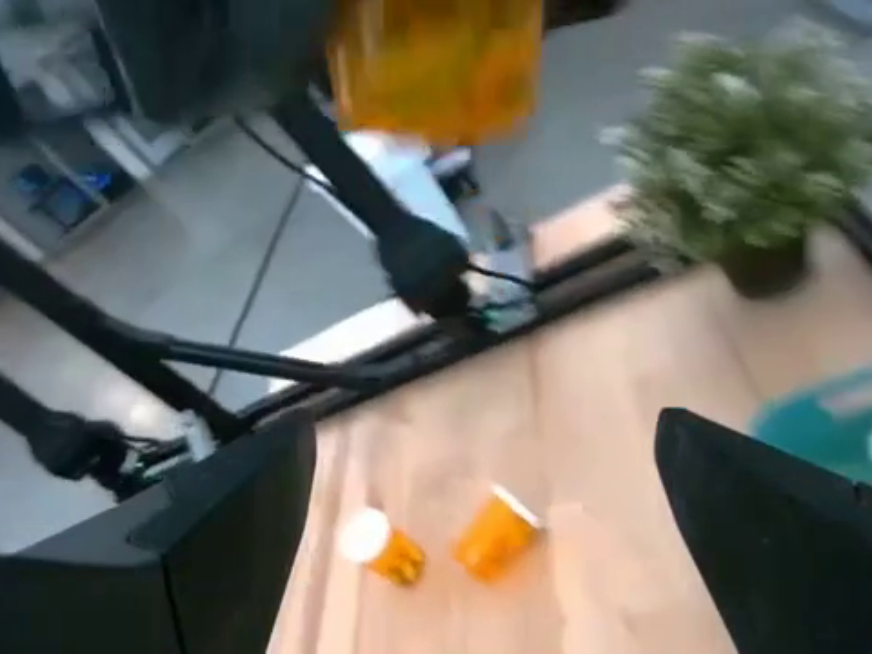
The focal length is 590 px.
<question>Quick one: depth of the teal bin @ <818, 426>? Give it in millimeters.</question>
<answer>361 millimeters</answer>
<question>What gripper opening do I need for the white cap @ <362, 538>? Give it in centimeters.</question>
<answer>4.7 centimeters</answer>
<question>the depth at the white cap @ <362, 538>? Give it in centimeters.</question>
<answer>49.4 centimeters</answer>
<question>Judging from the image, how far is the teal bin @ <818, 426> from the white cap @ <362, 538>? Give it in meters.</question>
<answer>0.346 meters</answer>
